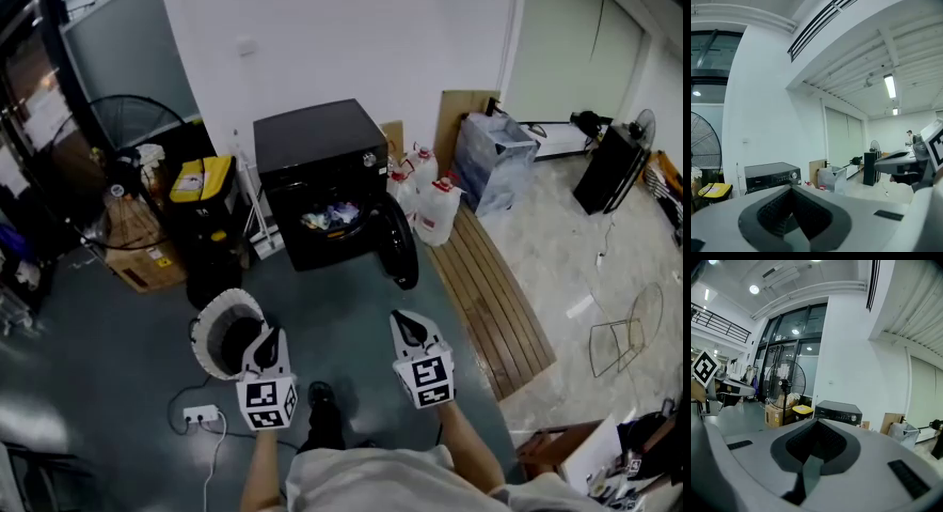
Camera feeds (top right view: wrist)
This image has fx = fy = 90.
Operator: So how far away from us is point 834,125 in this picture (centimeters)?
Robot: 320.0 centimeters.
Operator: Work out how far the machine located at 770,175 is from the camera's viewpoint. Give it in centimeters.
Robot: 70.1 centimeters.
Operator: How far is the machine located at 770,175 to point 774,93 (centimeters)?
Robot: 156.9 centimeters.
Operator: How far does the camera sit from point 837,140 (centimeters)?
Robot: 319.3 centimeters.
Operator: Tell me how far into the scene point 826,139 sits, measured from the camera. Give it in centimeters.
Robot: 251.3 centimeters.
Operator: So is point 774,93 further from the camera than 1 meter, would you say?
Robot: Yes.
